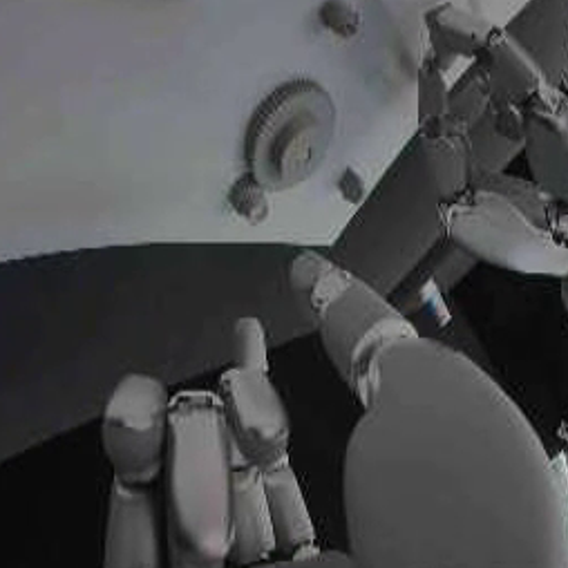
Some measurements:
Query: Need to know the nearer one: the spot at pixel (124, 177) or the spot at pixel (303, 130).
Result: The spot at pixel (124, 177).
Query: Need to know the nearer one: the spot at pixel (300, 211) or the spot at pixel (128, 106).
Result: The spot at pixel (128, 106).
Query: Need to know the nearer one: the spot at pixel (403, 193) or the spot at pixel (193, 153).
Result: The spot at pixel (193, 153).
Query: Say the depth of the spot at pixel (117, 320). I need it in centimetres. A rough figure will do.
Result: 20 centimeters.
